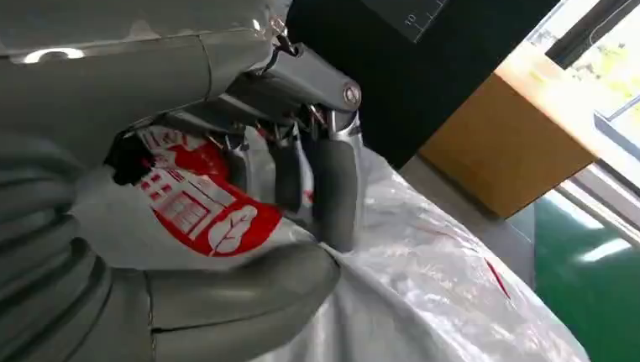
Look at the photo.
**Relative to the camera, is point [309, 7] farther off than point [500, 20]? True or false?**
true

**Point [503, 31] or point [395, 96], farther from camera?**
Point [395, 96] is more distant.

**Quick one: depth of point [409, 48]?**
Roughly 22.4 centimetres.

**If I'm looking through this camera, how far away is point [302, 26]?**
Maybe 24.9 centimetres.

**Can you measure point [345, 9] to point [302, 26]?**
Just about 3.4 centimetres.

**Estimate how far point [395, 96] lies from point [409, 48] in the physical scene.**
Looks like 3.3 centimetres.

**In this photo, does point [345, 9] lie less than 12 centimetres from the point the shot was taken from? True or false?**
false

